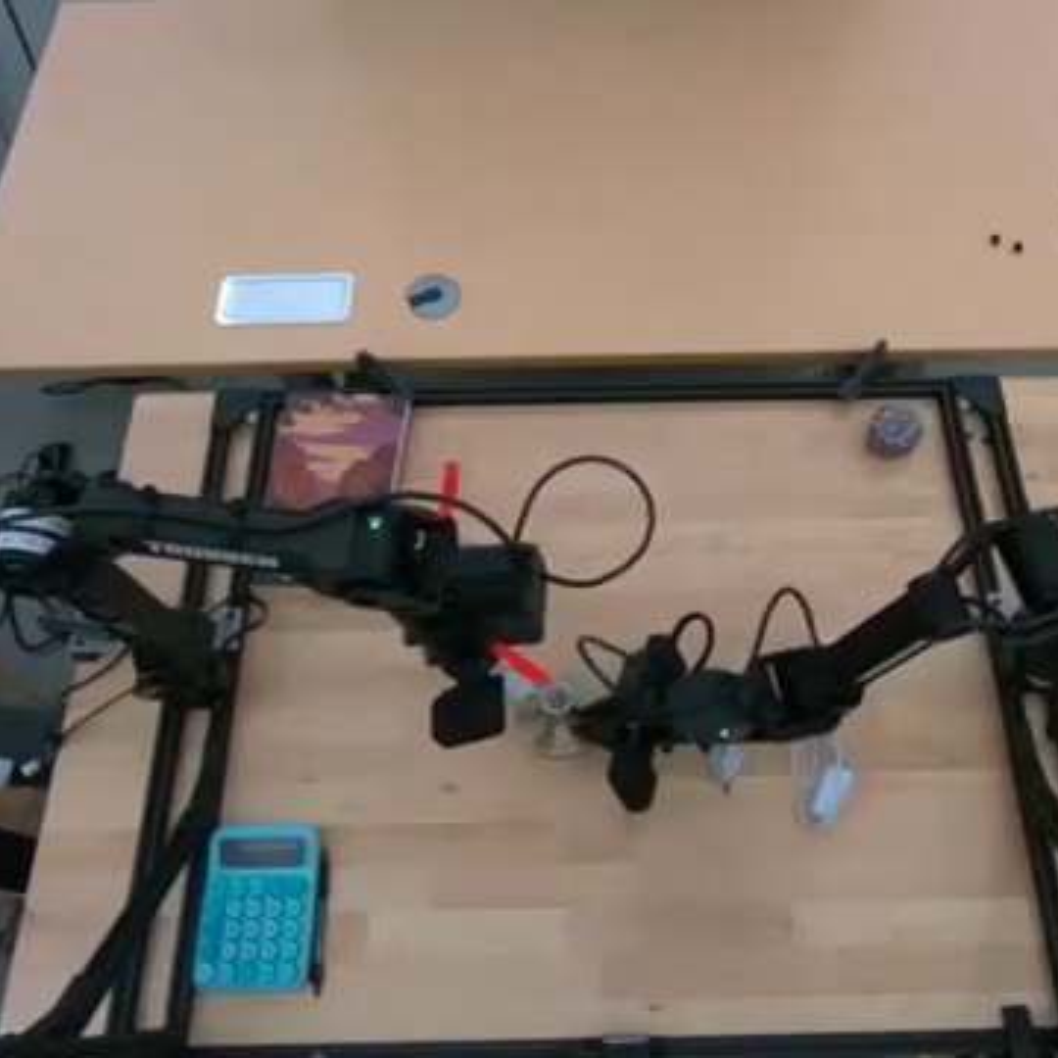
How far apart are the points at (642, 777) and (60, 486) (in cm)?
54.6
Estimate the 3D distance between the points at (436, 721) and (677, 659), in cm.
30.0
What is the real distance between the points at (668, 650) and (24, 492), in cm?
59.2
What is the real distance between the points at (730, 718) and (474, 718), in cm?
21.7
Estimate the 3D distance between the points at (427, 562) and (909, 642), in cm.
38.2
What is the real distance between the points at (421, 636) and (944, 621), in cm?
41.3
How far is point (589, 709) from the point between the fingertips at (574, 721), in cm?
2.0
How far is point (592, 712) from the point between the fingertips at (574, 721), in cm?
2.1
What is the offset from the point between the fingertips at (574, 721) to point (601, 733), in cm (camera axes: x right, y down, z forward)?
2.8, 0.3, -4.5
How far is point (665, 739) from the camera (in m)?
0.914
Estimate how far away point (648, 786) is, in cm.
88.6
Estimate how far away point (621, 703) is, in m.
0.969
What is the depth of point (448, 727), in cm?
77.8
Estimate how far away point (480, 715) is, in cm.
77.5
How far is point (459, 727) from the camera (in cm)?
77.6
